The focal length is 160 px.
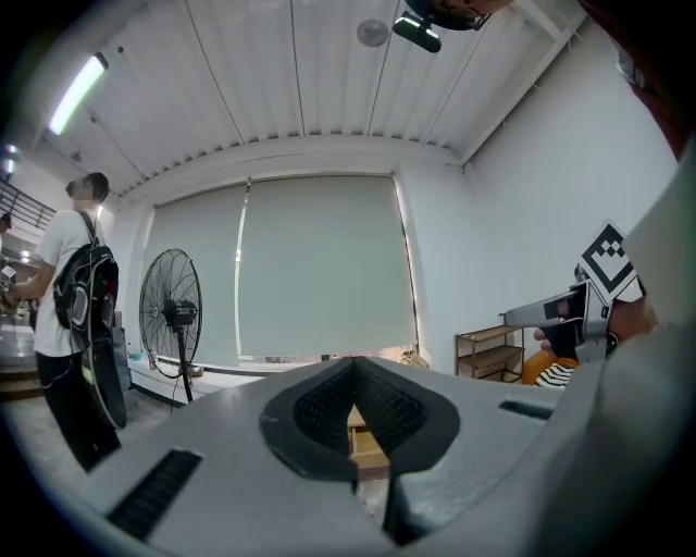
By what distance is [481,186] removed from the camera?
1.643m

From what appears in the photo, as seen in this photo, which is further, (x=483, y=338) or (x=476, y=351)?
(x=476, y=351)

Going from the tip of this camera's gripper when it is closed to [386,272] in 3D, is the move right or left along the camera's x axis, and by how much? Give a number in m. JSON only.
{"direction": "right", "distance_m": 0.347}

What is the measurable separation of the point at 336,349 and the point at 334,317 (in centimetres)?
30.5

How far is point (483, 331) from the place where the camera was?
4.335ft

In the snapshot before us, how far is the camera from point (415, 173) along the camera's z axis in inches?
67.09

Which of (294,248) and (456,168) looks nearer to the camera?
(294,248)

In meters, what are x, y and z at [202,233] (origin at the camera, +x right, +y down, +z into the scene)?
(-1.728, -0.515, 1.489)

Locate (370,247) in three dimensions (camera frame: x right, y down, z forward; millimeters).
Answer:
(193, -311, 1671)

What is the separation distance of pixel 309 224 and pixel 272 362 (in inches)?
57.40

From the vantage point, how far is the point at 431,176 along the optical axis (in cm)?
172.4

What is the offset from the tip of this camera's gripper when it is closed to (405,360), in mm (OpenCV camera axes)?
(486, 717, 1276)

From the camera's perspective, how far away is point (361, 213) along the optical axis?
173.9cm

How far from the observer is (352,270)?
160.2 cm

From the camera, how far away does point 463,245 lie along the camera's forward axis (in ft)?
5.163

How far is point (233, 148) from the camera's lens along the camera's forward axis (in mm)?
1452

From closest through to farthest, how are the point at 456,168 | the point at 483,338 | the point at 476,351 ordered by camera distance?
the point at 483,338 < the point at 476,351 < the point at 456,168

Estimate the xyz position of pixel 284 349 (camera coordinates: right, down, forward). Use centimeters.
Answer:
(-62.0, 66.8, 138.3)

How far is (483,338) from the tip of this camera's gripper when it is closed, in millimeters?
1516

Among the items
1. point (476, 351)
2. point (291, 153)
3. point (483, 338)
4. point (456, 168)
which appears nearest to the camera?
point (483, 338)

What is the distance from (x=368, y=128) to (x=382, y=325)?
222.0 centimetres

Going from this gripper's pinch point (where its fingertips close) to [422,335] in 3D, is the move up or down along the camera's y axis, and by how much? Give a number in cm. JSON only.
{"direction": "down", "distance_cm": 52.1}

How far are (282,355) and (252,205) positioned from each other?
1641 mm

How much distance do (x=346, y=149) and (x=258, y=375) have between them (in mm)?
2588

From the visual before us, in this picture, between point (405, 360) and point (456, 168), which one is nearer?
point (405, 360)

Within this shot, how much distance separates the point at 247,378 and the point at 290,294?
96.4 cm

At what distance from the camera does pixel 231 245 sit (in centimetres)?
150.4
